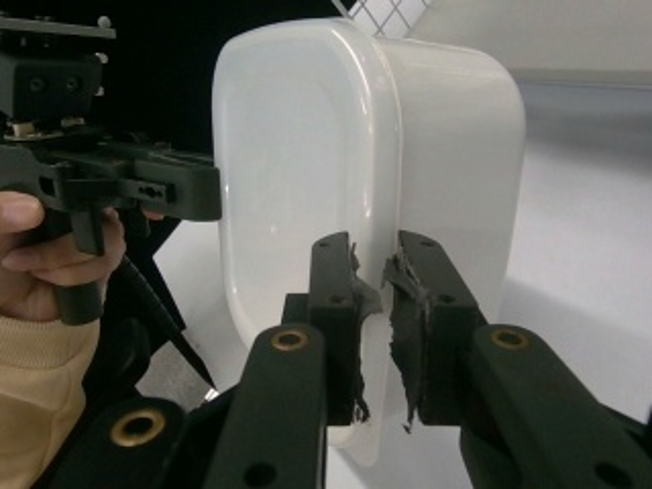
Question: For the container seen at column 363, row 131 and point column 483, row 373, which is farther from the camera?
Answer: container seen at column 363, row 131

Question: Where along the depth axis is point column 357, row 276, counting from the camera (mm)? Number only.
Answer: 105

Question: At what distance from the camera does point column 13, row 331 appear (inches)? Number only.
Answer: 10.4

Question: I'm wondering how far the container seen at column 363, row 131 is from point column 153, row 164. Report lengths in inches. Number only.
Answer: 5.0

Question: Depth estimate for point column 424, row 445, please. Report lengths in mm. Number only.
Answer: 206

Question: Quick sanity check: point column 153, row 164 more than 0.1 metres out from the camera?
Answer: yes

